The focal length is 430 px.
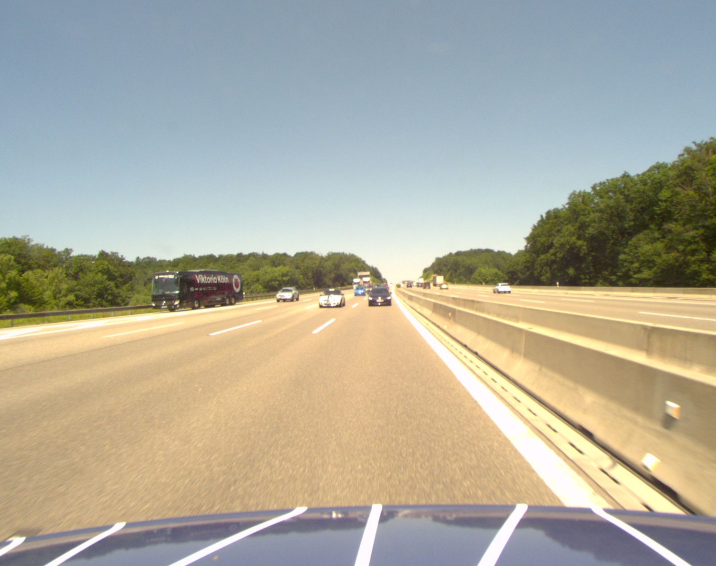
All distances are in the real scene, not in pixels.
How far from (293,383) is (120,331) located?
44.8ft

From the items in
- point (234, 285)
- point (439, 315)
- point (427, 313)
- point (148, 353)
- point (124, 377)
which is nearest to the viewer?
point (124, 377)

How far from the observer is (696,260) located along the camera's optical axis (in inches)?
2153

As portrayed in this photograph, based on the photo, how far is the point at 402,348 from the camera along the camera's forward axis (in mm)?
10865

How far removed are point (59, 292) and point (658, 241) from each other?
9895 centimetres

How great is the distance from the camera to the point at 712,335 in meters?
11.9

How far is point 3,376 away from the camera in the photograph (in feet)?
29.9

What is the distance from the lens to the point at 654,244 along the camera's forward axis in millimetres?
63147

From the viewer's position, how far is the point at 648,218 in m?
77.6

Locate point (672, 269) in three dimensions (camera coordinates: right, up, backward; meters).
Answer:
(45.94, 1.88, -60.16)

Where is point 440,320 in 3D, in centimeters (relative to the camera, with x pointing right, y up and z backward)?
(301, -138, -1527)

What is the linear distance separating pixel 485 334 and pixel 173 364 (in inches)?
274

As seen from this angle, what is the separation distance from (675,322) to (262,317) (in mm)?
19326

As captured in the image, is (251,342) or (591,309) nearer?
(251,342)

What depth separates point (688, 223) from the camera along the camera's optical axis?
5555 centimetres

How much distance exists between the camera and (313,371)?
8.55 m

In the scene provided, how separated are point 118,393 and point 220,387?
5.38ft

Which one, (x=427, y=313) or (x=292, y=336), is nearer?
(x=292, y=336)

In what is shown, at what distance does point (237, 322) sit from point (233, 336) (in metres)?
5.87

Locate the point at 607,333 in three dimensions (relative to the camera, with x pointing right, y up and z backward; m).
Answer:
(4.52, -0.92, -7.49)

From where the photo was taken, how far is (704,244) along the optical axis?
54.3m

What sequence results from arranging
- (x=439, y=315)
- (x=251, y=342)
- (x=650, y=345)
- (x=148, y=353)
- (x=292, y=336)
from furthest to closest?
(x=439, y=315)
(x=292, y=336)
(x=251, y=342)
(x=148, y=353)
(x=650, y=345)

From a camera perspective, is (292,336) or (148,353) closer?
(148,353)
